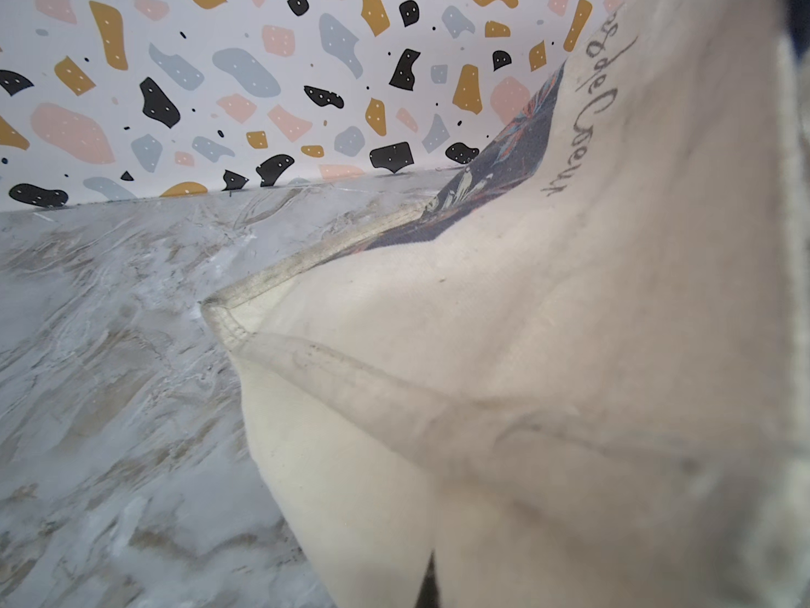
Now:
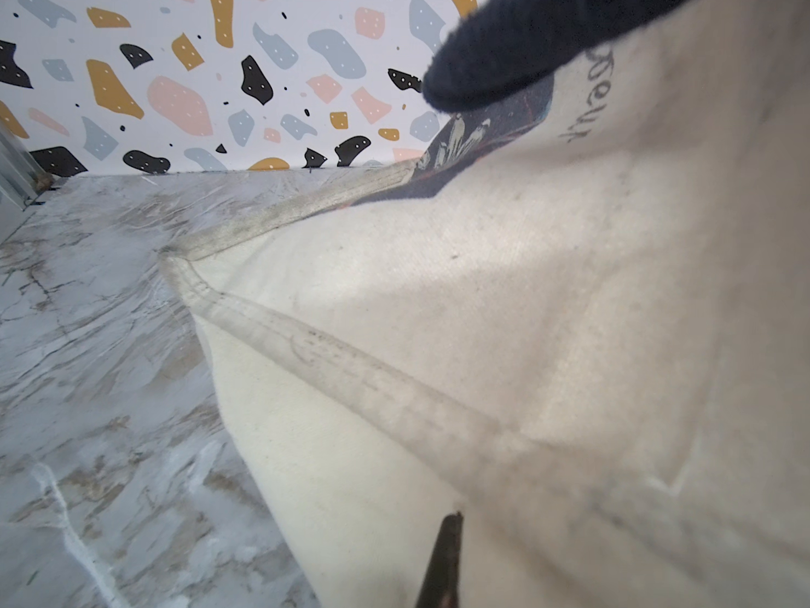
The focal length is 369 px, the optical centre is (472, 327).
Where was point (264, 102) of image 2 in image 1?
[170, 125]
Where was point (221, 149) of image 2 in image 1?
[127, 177]
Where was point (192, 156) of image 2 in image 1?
[94, 186]
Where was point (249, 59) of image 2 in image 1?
[148, 81]
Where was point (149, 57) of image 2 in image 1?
[28, 83]
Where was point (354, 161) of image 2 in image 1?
[278, 180]
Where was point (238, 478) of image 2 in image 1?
[169, 532]
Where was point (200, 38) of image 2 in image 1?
[87, 60]
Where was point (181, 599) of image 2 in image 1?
out of view
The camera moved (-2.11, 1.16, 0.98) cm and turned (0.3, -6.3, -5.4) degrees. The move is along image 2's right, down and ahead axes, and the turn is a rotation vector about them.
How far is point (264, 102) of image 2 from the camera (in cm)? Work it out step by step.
In image 1: (170, 125)
Lens distortion: small, but non-square pixels can throw off triangulation
Estimated depth ~ 42.2 cm
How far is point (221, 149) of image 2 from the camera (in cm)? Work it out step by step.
In image 1: (127, 177)
Lens distortion: small, but non-square pixels can throw off triangulation
Estimated depth ~ 44.6 cm
